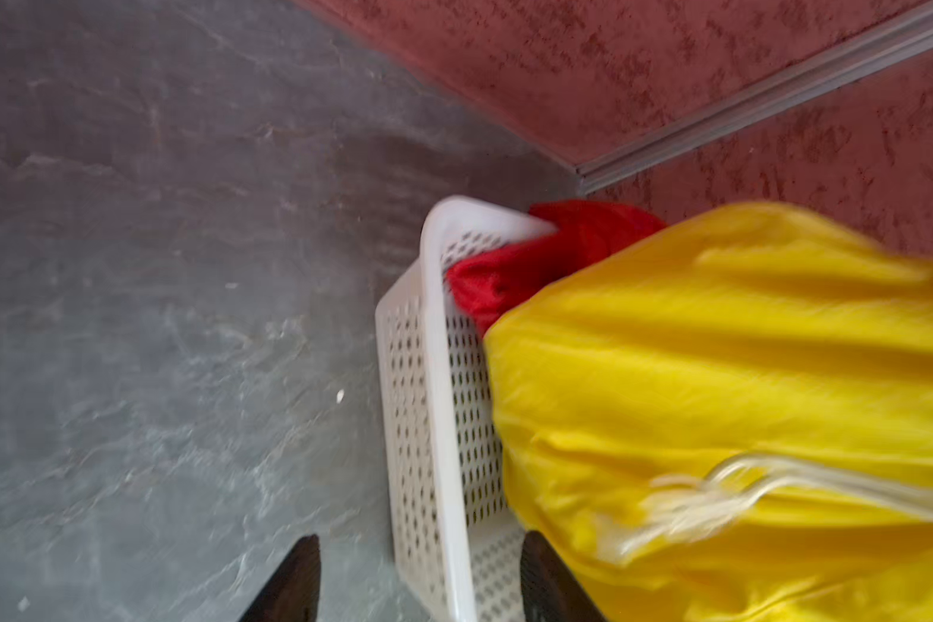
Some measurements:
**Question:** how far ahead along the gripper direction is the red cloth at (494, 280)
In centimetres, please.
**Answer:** The along-axis distance from the fingertips to the red cloth at (494, 280) works out to 20.2 cm.

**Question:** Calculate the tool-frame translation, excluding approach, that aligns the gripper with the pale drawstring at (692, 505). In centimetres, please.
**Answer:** To line the gripper up with the pale drawstring at (692, 505) in its own frame, it should move 13.9 cm right and 7.9 cm down.

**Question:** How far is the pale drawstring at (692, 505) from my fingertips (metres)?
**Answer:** The gap between the jaw tips and the pale drawstring at (692, 505) is about 0.178 m.

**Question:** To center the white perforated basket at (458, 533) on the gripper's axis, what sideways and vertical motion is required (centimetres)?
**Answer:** In the gripper frame, pointing the fingers straight at the white perforated basket at (458, 533) calls for a shift of 2.1 cm right and 9.4 cm down.

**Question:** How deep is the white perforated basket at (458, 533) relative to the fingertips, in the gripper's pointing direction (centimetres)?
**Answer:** The forward distance from the fingertips along the gripper's axis to the white perforated basket at (458, 533) is 7.8 cm.

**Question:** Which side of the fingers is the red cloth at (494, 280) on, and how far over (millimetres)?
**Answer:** The left/right gap between the gripper fingers and the red cloth at (494, 280) measures 54 mm right.

